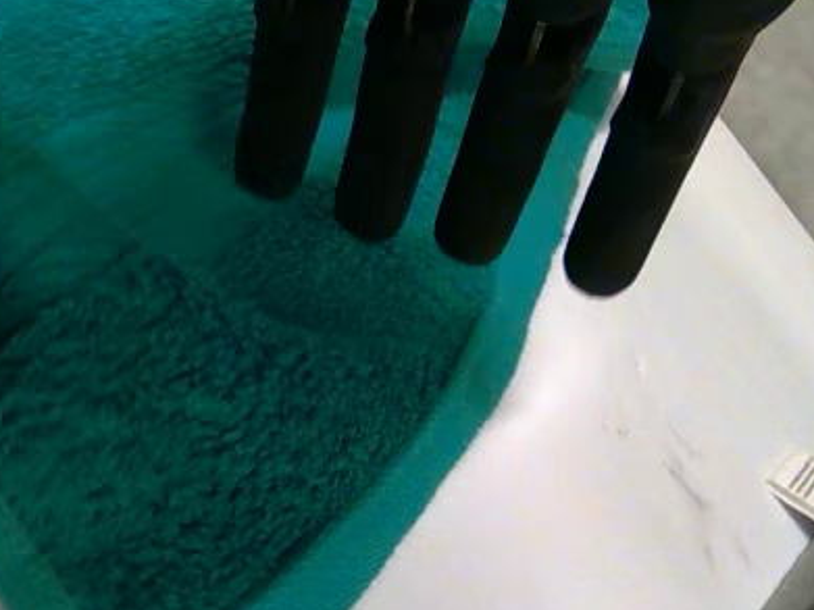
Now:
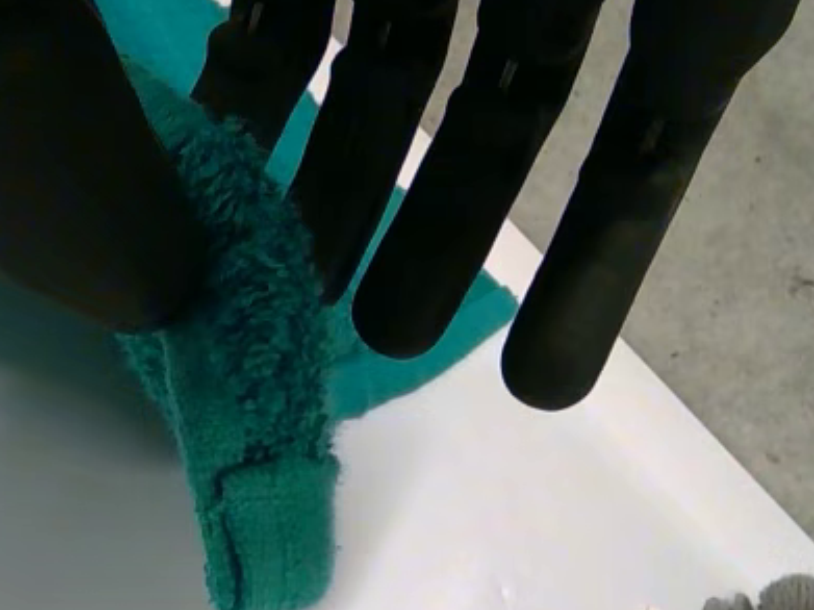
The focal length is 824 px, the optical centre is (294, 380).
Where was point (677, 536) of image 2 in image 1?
out of view
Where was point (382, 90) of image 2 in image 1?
moved
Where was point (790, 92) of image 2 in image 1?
out of view
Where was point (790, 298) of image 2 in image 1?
out of view
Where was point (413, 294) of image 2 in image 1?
moved
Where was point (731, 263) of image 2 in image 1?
out of view
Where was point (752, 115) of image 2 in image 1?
out of view
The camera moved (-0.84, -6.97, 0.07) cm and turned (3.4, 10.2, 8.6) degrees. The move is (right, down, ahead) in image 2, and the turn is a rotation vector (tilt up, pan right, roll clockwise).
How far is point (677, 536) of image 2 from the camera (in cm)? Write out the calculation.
Match in image 1: out of view, so can't triangulate
Estimated depth ≈ 38.9 cm
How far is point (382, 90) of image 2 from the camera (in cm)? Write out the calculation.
Match in image 1: it moved, so can't triangulate
Estimated depth ≈ 12.9 cm
